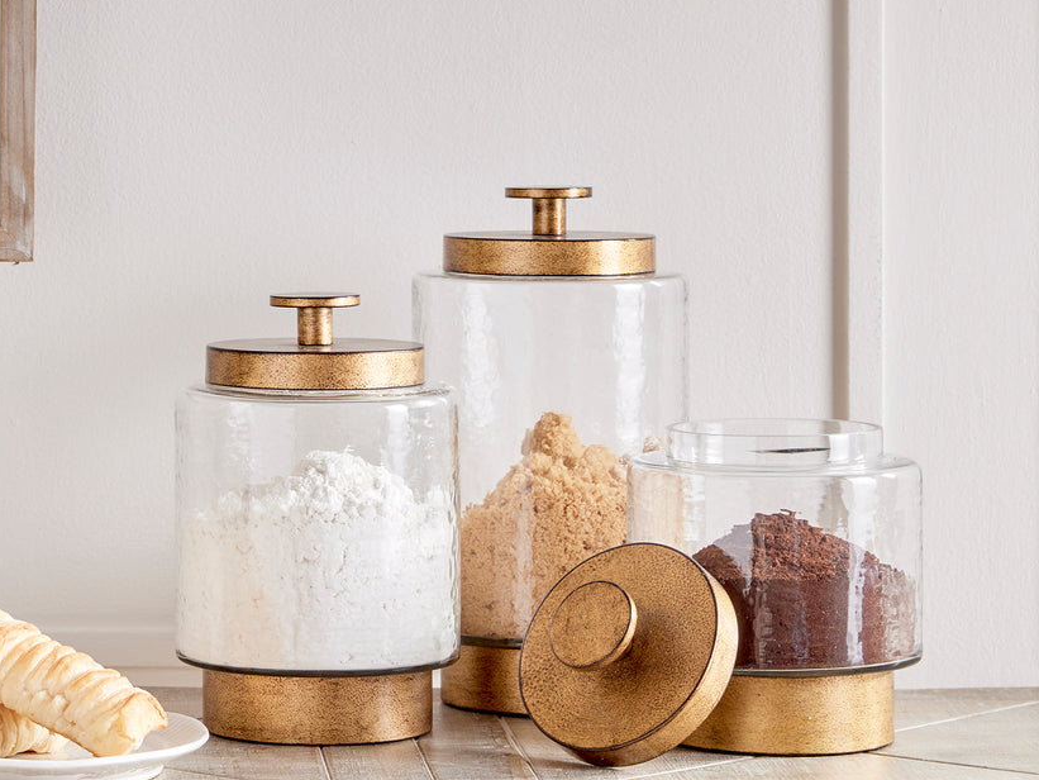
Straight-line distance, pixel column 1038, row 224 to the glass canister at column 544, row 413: 0.38 meters.
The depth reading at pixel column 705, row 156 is 1.54 meters.
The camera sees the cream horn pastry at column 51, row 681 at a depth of 1.24 meters.
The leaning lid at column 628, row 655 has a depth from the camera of 1.28 meters.
